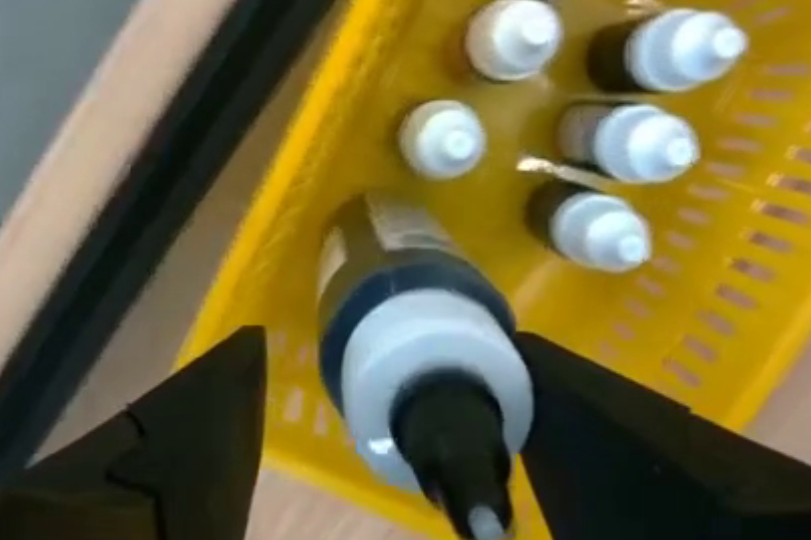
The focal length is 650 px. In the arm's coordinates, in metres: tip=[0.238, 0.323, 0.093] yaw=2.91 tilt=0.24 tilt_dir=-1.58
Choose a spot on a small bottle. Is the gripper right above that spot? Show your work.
Small bottle: at (414, 348)
Going straight down, the gripper lands at: (388, 356)
Gap right in the picture ≈ 0.003 m
Gap up in the picture ≈ 0.008 m
Picture right, in the arm's axes = (cos(yaw), sin(yaw)) = (cos(2.91), sin(2.91)) = (-0.973, 0.230)
Picture up, in the arm's axes = (-sin(yaw), cos(yaw)) = (-0.230, -0.973)
Move = gap right × picture right + gap up × picture up = 0.003 × (-0.973, 0.230) + 0.008 × (-0.230, -0.973) = (-0.005, -0.007) m
Target = tip + move = (0.238, 0.323) + (-0.005, -0.007) = (0.233, 0.316) m
Length of the move = √((-0.005)² + (-0.007)²) = 0.009 m
Lined up (within 0.02 m)? 0.009 < 0.02, so yes
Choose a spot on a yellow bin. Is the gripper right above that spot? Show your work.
Yellow bin: at (805, 177)
Going straight down, the gripper lands at: (388, 356)
Gap right in the picture ≈ 0.095 m
Gap up in the picture ≈ 0.030 m
Picture right, in the arm's axes = (cos(yaw), sin(yaw)) = (cos(2.91), sin(2.91)) = (-0.973, 0.230)
Picture up, in the arm's axes = (-sin(yaw), cos(yaw)) = (-0.230, -0.973)
Move = gap right × picture right + gap up × picture up = 0.095 × (-0.973, 0.230) + 0.030 × (-0.230, -0.973) = (-0.099, -0.007) m
Target = tip + move = (0.238, 0.323) + (-0.099, -0.007) = (0.139, 0.316) m
Length of the move = √((-0.099)² + (-0.007)²) = 0.099 m
Lined up (within 0.02 m)? 0.099 ≥ 0.02, so no
